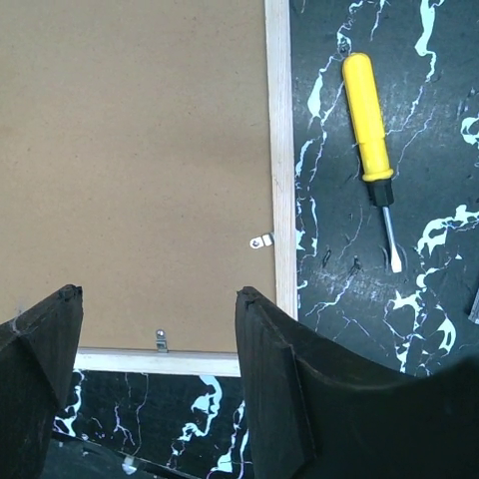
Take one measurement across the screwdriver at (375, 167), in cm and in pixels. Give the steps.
Actual span: about 14.9 cm
Endpoints: (353, 52), (396, 272)
Apparent span = sqrt((396 - 353)^2 + (272 - 52)^2) = 224 px
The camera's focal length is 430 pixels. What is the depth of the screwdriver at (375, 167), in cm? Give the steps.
Depth = focal length * actual span / apparent span = 430 * 14.9 / 224 = 28.6 cm
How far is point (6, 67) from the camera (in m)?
0.334
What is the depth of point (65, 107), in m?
0.330
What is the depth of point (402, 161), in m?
0.292
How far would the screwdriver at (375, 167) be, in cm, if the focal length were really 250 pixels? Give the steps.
Depth = focal length * actual span / apparent span = 250 * 14.9 / 224 = 16.6 cm
